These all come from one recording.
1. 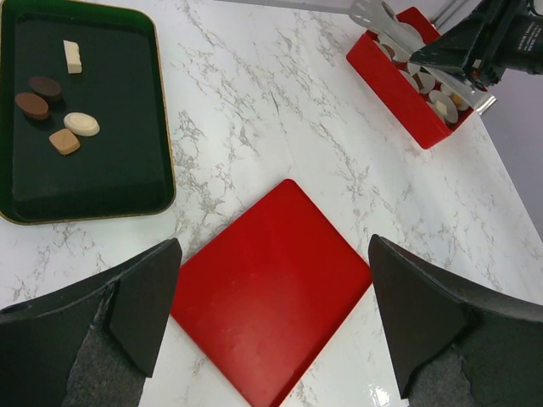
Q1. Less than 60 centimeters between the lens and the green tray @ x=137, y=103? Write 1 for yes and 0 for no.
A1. 1

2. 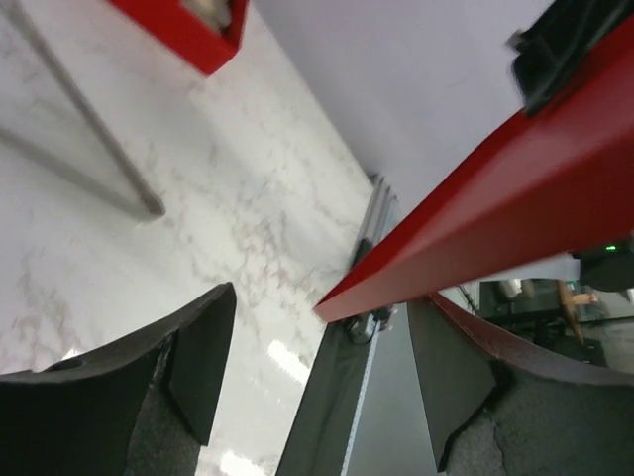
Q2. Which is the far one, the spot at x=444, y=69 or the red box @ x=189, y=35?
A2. spot at x=444, y=69

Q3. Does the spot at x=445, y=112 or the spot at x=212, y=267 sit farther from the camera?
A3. spot at x=445, y=112

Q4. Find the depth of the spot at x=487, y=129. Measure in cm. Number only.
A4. 76.3

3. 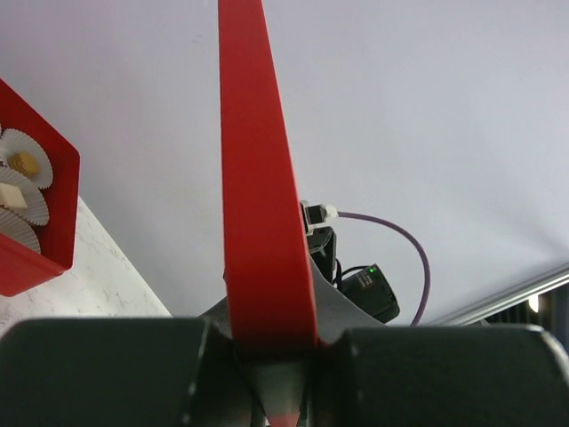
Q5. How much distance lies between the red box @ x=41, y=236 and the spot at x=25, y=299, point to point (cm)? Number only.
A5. 7.1

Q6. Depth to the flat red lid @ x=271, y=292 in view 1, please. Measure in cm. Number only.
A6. 43.4

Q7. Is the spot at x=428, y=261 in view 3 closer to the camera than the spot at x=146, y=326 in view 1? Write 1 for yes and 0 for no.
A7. 0

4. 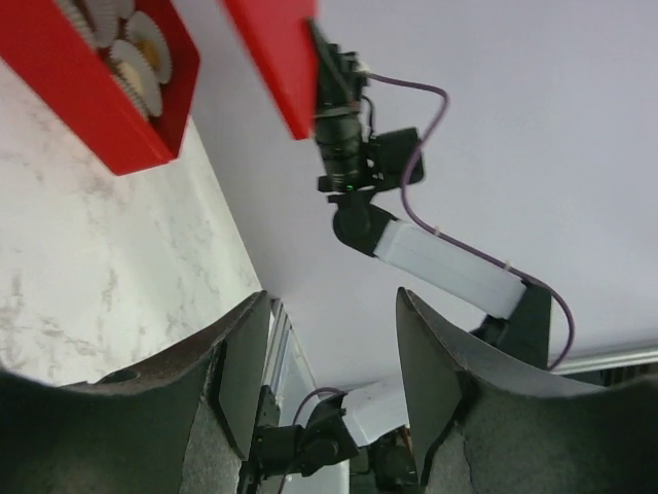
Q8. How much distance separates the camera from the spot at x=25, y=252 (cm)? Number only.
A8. 28.3

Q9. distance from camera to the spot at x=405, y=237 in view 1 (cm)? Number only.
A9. 55.2

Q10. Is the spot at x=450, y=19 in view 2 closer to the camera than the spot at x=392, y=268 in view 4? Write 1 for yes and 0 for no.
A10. 1

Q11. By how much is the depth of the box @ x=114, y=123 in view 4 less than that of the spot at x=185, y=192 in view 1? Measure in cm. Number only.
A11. 9.4

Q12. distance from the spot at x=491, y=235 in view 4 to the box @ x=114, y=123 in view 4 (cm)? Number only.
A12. 61.2

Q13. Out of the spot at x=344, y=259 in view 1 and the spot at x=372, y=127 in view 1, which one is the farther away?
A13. spot at x=372, y=127 in view 1

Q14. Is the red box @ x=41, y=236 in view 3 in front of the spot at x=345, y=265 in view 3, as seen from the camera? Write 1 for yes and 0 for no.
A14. 1

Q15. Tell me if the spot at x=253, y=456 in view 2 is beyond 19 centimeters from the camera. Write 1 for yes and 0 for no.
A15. 1

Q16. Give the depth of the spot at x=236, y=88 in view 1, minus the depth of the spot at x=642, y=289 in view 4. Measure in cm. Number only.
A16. -24.9

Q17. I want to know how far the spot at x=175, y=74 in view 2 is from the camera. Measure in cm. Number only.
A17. 49.1

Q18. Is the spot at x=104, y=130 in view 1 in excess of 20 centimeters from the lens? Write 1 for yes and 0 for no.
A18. 1

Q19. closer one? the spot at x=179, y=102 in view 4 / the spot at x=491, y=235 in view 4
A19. spot at x=179, y=102 in view 4

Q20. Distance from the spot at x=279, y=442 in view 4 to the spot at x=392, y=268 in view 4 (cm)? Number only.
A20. 37.8

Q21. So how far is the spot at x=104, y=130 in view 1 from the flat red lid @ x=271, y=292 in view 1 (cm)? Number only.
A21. 30.2

